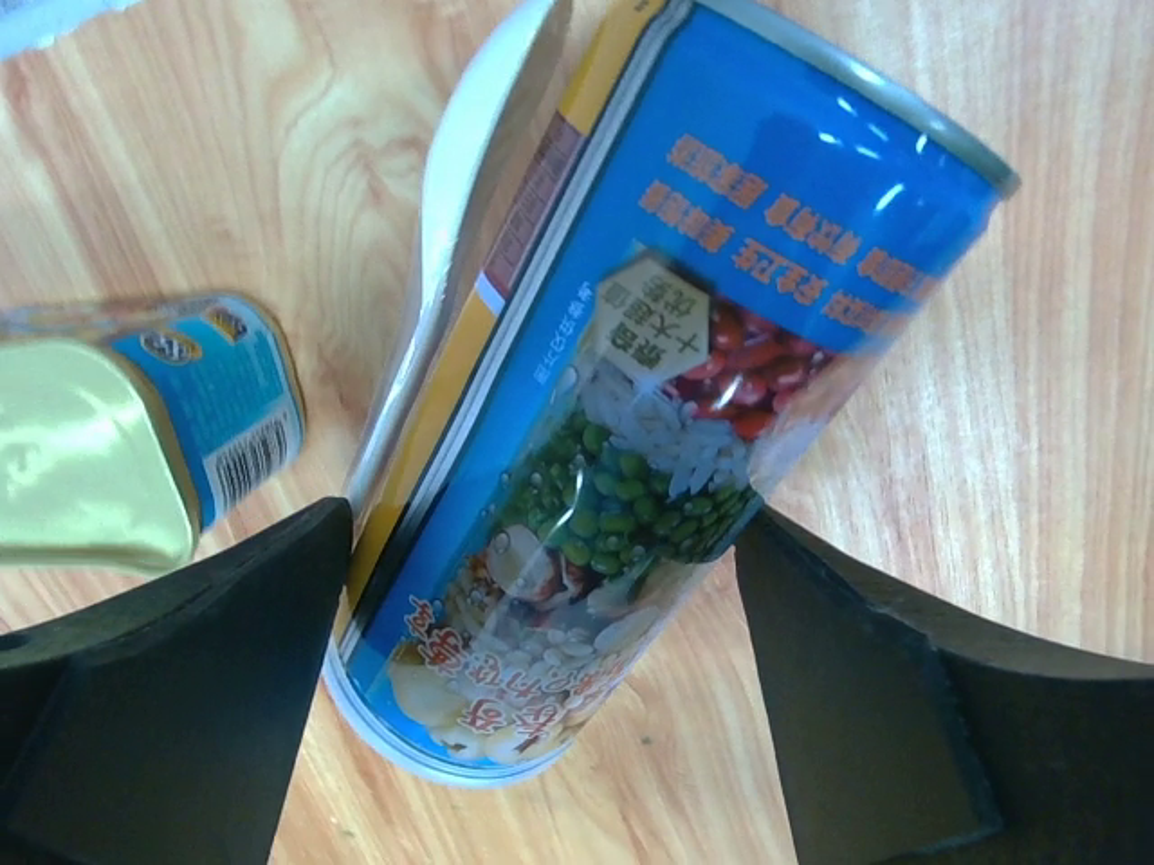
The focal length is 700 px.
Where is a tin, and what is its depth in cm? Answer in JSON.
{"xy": [743, 208], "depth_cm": 8.1}
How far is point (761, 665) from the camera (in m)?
0.131
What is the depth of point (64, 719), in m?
0.065
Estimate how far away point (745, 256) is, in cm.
8.3
